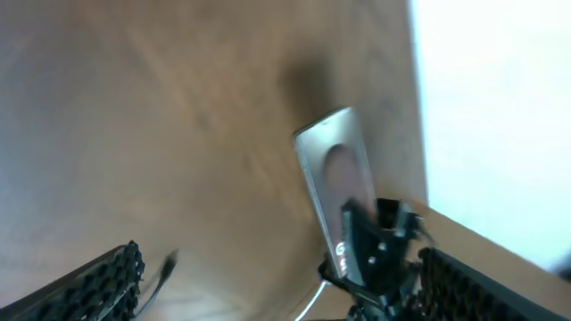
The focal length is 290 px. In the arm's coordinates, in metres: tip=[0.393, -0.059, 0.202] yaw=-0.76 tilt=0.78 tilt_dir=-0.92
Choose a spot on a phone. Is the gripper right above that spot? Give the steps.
Phone: at (335, 175)
Spot straight below the gripper: (98, 97)
Offset right in the image ≈ 0.147 m
Offset up in the image ≈ -0.080 m
Image right, in the arm's axes = (cos(yaw), sin(yaw)) = (cos(-0.76), sin(-0.76)) = (0.725, -0.689)
Image up, in the arm's axes = (-sin(yaw), cos(yaw)) = (0.689, 0.725)
Move = offset right × image right + offset up × image up = 0.147 × (0.725, -0.689) + (-0.080) × (0.689, 0.725) = (0.051, -0.159) m
New position = tip + move = (0.393, -0.059) + (0.051, -0.159) = (0.444, -0.218) m
Distance to move = √(0.051² + (-0.159)²) = 0.167 m
Lined up (within 0.02 m)? 0.167 ≥ 0.02, so no
